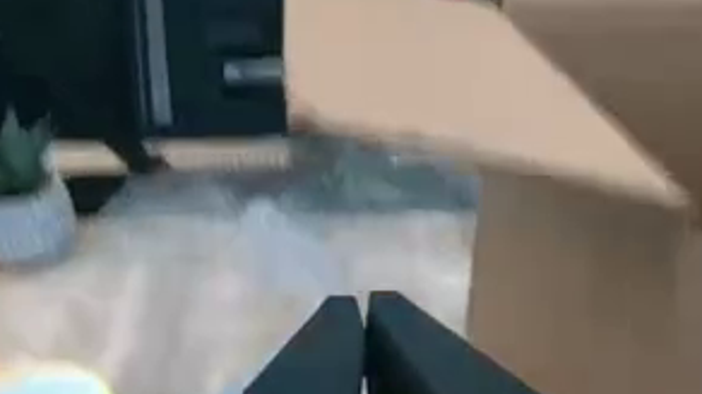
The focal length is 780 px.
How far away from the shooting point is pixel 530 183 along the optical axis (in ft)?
1.263

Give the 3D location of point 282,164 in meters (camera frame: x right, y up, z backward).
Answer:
(-0.074, 0.035, -0.826)

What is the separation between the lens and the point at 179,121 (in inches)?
33.08

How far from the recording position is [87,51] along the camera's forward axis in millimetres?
783

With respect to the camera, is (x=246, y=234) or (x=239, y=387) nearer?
(x=239, y=387)

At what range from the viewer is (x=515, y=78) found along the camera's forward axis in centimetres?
30.6

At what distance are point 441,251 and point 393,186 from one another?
111 mm

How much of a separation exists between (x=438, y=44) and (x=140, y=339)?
38.0 centimetres

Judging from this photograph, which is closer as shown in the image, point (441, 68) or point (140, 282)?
point (441, 68)

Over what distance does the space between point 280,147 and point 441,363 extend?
0.766 meters

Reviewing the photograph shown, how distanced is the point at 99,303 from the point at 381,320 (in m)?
0.583

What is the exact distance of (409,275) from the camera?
681 mm

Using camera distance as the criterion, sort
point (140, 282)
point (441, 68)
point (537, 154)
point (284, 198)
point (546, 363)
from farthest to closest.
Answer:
point (284, 198) > point (140, 282) > point (546, 363) > point (441, 68) > point (537, 154)

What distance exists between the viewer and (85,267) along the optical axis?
68.0cm

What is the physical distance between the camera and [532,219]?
1.251 feet

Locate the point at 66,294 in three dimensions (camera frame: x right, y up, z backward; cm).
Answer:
(-24.3, -8.3, -64.6)

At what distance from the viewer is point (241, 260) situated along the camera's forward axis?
0.699m

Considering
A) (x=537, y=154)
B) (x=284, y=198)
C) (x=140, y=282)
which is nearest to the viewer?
(x=537, y=154)

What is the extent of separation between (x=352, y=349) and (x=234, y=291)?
1.914 feet

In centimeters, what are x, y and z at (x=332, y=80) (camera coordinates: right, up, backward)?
(-0.6, 3.7, -25.1)

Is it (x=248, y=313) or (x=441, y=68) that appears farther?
(x=248, y=313)

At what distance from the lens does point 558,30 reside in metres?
0.447

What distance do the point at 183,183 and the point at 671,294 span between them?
627 mm
